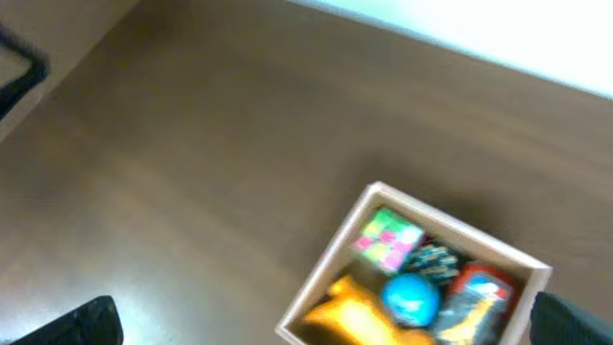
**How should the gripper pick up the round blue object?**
Grip it gently around its widest part

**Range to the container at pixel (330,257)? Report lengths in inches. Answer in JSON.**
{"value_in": 16.8}

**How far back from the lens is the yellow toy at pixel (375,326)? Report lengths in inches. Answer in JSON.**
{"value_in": 16.2}

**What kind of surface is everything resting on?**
A flat brown surface

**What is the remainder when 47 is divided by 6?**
5

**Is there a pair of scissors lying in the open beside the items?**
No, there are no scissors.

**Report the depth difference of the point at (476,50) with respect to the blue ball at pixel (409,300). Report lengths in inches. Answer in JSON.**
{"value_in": 7.7}

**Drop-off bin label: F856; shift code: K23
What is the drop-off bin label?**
F856

